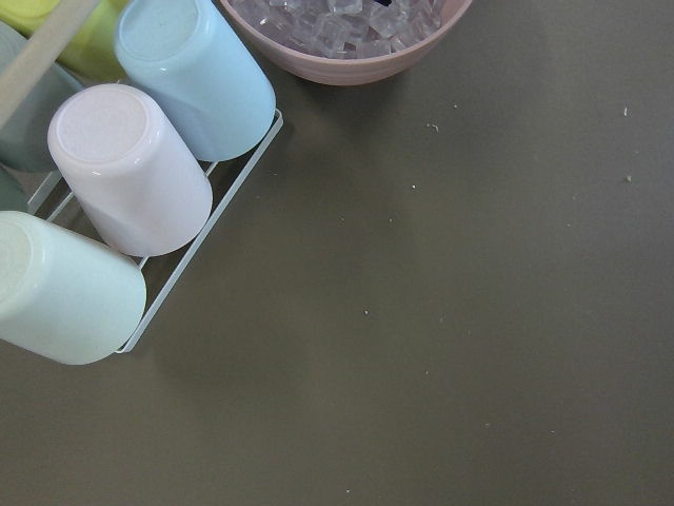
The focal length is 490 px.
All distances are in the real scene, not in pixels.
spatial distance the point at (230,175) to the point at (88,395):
20.6 centimetres
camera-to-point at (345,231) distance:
40.5 centimetres
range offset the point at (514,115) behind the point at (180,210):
13.4 centimetres
